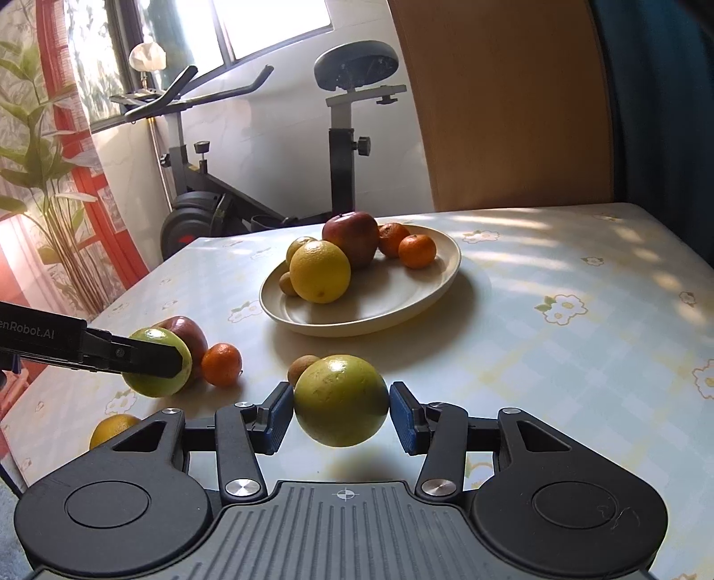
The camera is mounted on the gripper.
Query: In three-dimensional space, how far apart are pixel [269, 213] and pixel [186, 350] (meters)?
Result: Roughly 0.855 m.
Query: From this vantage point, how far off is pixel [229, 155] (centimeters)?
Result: Roughly 119.4 cm.
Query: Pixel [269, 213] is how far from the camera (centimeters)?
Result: Roughly 97.3 cm.
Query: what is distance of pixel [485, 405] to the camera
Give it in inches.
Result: Roughly 7.2 in.
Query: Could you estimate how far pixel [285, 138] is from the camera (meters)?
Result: Roughly 1.095 m.
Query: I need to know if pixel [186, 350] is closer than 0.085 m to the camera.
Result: No.
